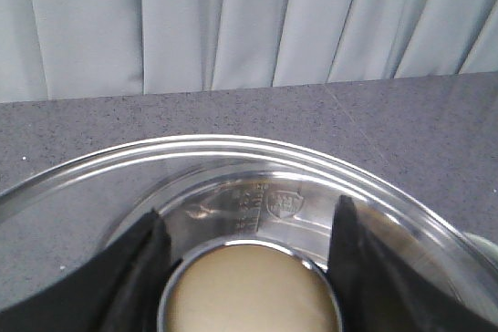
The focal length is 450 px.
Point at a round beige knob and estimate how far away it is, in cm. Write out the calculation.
Position in the image: (244, 304)
Edge pixels: (159, 312), (338, 312)
Span in pixels = 338 - 159 = 179 px
Actual span ≈ 3.9 cm
Distance = focal length · actual span / span in pixels = 450 · 3.9 / 179 = 9.8 cm
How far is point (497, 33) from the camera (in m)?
0.760
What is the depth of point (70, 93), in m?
0.580
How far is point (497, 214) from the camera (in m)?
0.518
